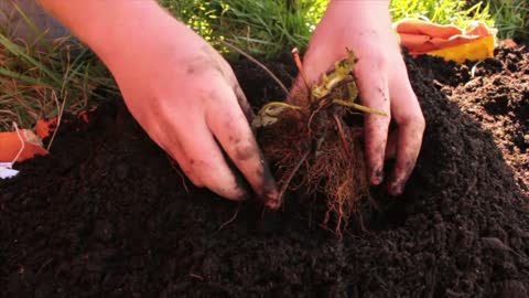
Input: Let me know the depth of the bare plant root @ (x=319, y=144). Measure in inches. A rough figure will do. Answer in a sentence.
Output: Seen from the camera, the bare plant root @ (x=319, y=144) lies at a depth of 28 inches.
Input: If you measured straight from the bare plant root @ (x=319, y=144) to the surface at (x=21, y=99) with a ruler, what would you get in inches? A rough figure will do. Answer in a sentence.
Output: The straight-line distance between the bare plant root @ (x=319, y=144) and the surface at (x=21, y=99) is 18 inches.
Input: So is the surface at (x=217, y=150) further from the camera than 60 inches, would you say?
Output: No
Input: Which one's nearer, the surface at (x=21, y=99) or the surface at (x=505, y=229)? Answer in a sentence.
Output: Depth-wise, of the surface at (x=21, y=99) and the surface at (x=505, y=229), the nearer is the surface at (x=505, y=229).
Input: Depth of the surface at (x=139, y=137) from the viewer in inches? A rough figure will do. Answer in a sentence.
Output: From the look of it, the surface at (x=139, y=137) is 31 inches from the camera.
